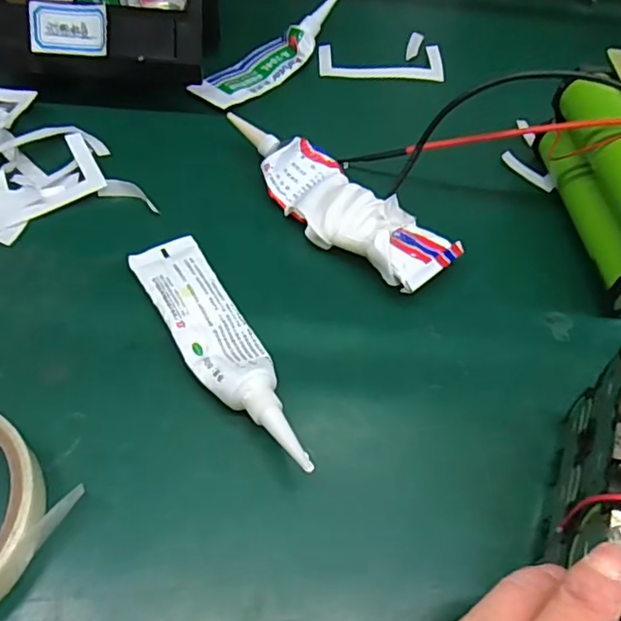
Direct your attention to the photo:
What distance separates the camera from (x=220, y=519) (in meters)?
0.254

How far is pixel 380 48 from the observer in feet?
1.556

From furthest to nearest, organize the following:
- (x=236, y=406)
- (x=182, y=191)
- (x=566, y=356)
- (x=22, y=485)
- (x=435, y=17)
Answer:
(x=435, y=17) > (x=182, y=191) > (x=566, y=356) > (x=236, y=406) > (x=22, y=485)

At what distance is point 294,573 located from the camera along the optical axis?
0.245 m

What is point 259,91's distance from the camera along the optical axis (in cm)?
43.0

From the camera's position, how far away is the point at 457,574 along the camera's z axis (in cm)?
25.0

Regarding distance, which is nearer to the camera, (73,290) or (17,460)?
(17,460)

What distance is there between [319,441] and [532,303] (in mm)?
152

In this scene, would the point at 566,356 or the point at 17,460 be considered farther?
the point at 566,356

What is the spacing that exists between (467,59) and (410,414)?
12.48 inches

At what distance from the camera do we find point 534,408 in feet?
0.971

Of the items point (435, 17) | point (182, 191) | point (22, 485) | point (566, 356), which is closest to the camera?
point (22, 485)

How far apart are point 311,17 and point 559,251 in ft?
0.853

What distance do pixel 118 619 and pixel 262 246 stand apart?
198 millimetres

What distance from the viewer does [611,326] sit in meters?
0.330

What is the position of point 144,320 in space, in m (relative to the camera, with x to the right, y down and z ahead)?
(-0.086, 0.005, 0.305)

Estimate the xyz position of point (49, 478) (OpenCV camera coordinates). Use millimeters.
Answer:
(-115, 74, 258)

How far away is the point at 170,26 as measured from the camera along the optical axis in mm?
369

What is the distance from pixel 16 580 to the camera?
0.232 meters

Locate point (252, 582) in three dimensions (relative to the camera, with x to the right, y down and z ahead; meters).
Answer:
(-0.024, 0.111, 0.241)

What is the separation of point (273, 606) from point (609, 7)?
1.864 feet
